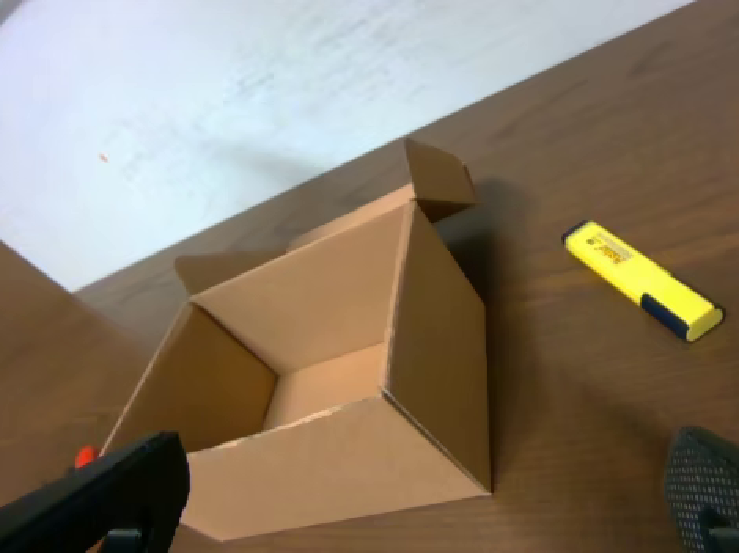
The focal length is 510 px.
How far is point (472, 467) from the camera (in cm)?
24.5
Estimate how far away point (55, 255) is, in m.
0.900
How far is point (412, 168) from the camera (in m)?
0.312
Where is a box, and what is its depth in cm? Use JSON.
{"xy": [315, 382], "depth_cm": 39.3}
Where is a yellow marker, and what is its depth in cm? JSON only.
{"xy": [681, 308], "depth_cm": 25.2}
